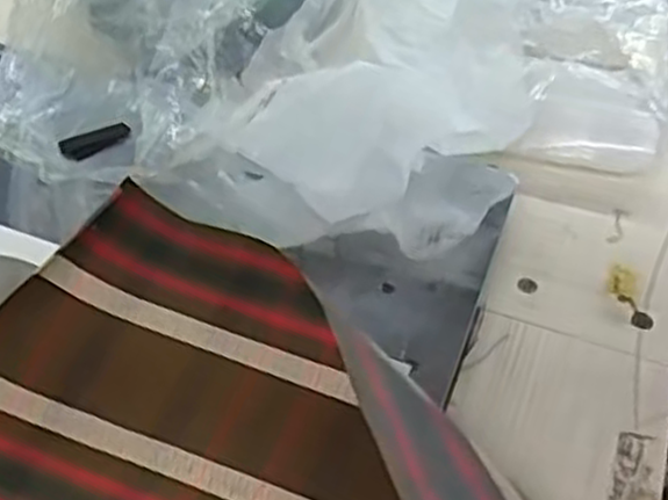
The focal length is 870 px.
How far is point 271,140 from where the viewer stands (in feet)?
1.81

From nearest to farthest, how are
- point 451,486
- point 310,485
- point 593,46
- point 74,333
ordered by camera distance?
point 451,486
point 310,485
point 74,333
point 593,46

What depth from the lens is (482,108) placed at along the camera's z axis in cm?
56.9

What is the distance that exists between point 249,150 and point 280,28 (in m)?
0.15

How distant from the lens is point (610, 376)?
50.5 centimetres

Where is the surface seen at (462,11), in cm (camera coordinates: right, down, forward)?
(9.4, -17.6, 63.4)

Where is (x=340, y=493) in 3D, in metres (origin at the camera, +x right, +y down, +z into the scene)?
(0.003, 0.115, 0.426)

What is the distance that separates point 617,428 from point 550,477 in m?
0.05

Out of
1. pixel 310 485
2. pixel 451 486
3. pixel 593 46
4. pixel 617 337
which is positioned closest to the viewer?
pixel 451 486

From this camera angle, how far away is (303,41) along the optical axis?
25.96 inches

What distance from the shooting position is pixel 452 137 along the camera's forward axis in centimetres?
54.5

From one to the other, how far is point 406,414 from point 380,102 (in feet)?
0.71

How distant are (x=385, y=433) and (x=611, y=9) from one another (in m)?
0.47

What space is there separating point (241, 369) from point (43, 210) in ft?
0.65

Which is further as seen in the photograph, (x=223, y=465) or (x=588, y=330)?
(x=588, y=330)

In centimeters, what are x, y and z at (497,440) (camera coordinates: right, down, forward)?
(8.5, 9.9, 47.2)

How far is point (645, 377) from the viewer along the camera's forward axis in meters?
0.51

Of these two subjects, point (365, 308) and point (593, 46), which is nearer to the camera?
point (365, 308)

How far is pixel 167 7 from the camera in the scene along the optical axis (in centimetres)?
64.3

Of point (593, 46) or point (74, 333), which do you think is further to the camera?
point (593, 46)

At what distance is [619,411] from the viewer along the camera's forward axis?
19.30 inches

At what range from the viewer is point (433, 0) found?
1.994 ft

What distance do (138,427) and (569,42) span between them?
0.44 metres
